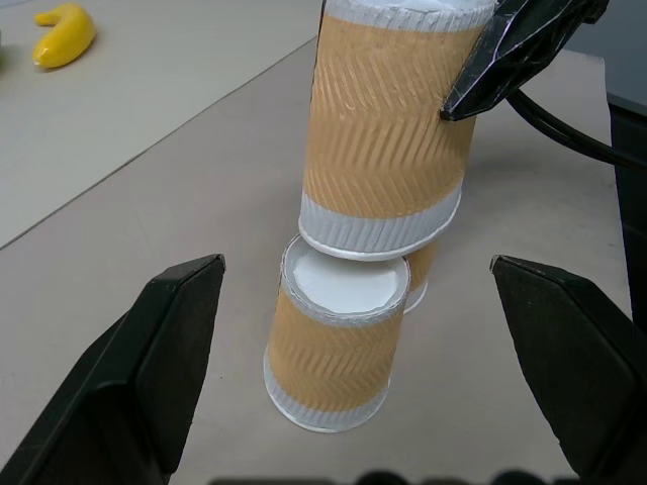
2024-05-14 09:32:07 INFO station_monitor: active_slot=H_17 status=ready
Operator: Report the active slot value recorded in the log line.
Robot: H_17
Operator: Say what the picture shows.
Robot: The picture shows upside-down white paper cups with brown sleeves on a grey surface, between dark gripper jaws, with a yellow banana-shaped object in the background.
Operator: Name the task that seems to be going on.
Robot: Stacking or unstacking paper cups
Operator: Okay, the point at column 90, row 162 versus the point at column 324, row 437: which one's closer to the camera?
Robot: point at column 324, row 437
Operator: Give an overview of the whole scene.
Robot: Paper cups with ridged brown sleeves are upside down over a grey surface, with one above another and a third partly hidden behind them. A black gripper part touches the upper cup from the right, and two dark jaws reach in from the left and right sides. A yellow banana-shaped object lies on a pale surface at the top left.
